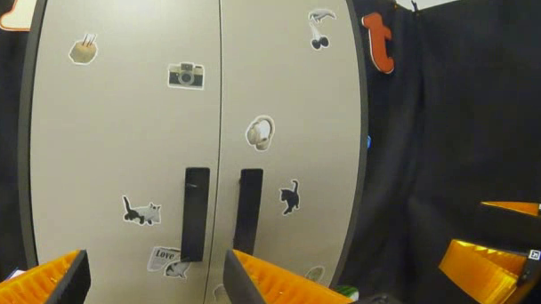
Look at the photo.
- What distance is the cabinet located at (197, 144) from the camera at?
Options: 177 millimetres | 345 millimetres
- 345 millimetres
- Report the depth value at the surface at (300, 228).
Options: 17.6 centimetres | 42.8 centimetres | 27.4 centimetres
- 42.8 centimetres
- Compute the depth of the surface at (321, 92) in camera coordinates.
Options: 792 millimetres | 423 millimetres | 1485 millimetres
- 423 millimetres
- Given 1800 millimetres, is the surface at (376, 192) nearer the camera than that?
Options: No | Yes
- Yes
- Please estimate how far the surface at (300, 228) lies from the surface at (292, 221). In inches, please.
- 0.9 inches
